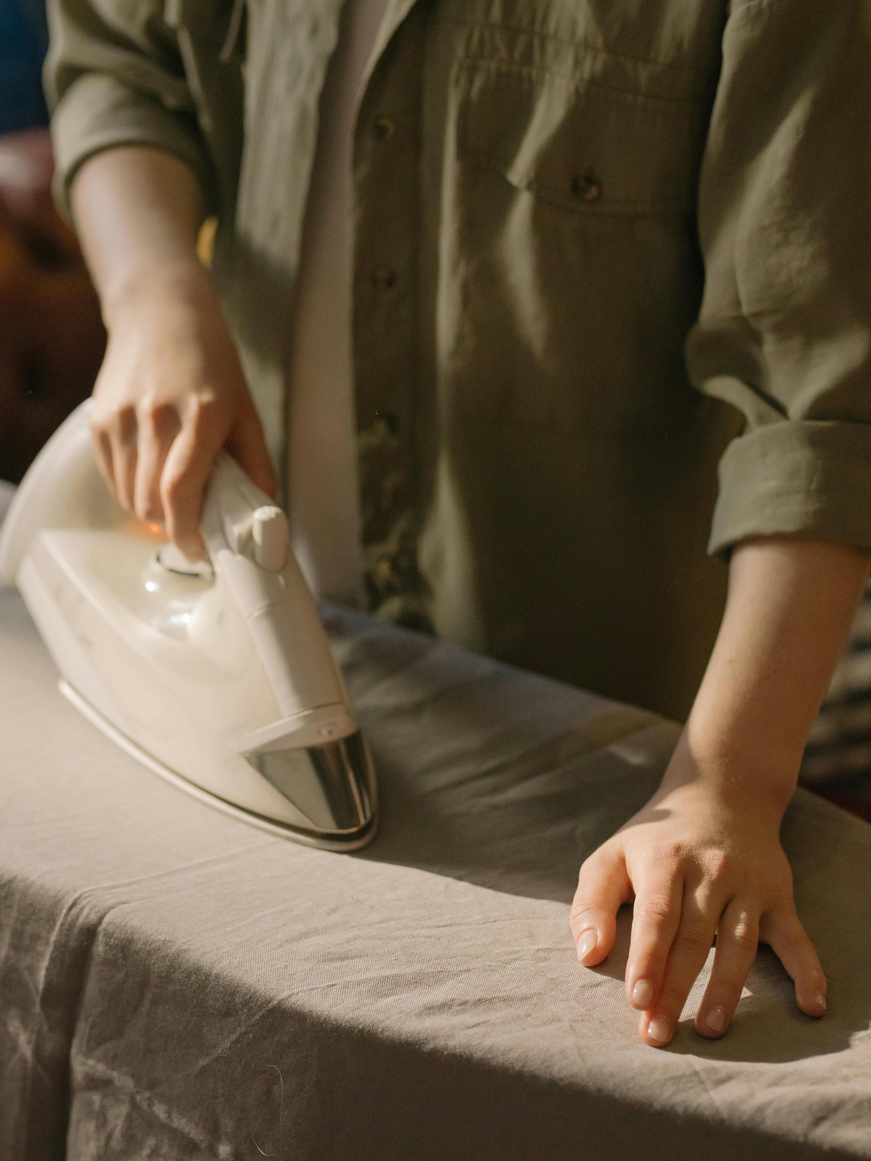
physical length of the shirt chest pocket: 14.2 cm
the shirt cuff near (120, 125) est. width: 10.2 cm
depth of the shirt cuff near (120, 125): 98.5 cm
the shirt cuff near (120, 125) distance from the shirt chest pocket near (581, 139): 33.2 cm
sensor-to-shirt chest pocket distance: 84.0 cm
